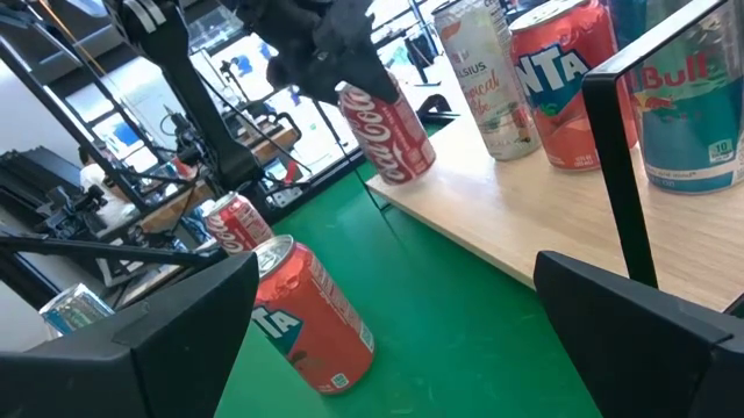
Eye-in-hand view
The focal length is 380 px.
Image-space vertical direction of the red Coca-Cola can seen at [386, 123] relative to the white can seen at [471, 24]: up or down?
down
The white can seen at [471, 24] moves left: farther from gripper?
no
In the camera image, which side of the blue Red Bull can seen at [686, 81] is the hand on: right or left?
left
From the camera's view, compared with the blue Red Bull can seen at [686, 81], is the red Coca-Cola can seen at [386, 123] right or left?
left
